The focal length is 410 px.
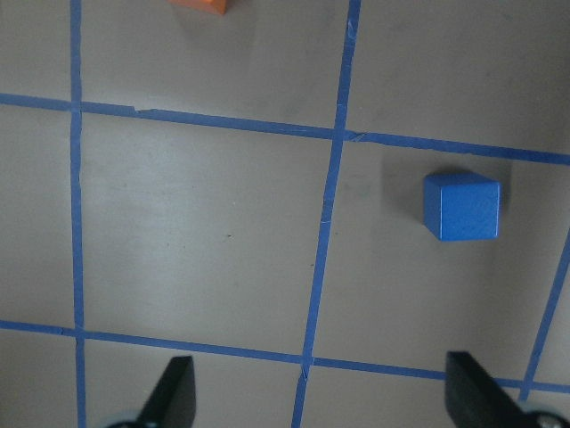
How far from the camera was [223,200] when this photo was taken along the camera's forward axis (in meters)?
0.402

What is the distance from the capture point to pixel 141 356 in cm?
45.0

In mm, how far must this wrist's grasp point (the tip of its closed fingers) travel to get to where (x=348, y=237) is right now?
254

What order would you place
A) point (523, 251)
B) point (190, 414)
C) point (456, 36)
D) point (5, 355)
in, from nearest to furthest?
point (190, 414), point (456, 36), point (523, 251), point (5, 355)

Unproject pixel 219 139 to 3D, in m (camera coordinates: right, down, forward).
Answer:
(-0.063, -0.070, 0.388)

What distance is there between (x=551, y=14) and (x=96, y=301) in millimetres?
507

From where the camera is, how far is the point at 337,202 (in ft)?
1.309

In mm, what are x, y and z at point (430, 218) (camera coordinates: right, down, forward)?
(131, 4, 377)

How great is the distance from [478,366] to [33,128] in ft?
1.372

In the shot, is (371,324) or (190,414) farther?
(371,324)

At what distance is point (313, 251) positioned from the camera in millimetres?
412

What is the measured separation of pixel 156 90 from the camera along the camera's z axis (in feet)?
1.241

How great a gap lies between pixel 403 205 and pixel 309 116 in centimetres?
12.3

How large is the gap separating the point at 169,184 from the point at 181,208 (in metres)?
0.026

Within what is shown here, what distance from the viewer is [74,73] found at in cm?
37.7

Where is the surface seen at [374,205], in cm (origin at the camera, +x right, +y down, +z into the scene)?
(8.4, -0.8, 39.8)

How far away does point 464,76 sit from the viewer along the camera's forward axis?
0.366 m

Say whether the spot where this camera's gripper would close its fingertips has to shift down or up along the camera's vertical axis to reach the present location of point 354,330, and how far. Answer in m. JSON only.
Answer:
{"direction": "down", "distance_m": 0.064}

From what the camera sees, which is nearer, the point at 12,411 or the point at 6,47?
the point at 6,47

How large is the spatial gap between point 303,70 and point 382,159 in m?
0.108

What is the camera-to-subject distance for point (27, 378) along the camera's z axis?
1.518ft

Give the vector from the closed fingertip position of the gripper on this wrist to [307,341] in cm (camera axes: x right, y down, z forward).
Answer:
(1.0, 7.6, 27.8)

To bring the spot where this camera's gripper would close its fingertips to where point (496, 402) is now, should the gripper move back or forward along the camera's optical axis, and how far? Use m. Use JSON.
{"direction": "back", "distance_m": 0.049}

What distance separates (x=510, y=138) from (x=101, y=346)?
18.23 inches

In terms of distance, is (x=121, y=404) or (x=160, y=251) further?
(x=121, y=404)

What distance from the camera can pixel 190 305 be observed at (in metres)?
0.432

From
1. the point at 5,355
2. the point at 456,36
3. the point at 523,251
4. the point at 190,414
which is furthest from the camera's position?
the point at 5,355
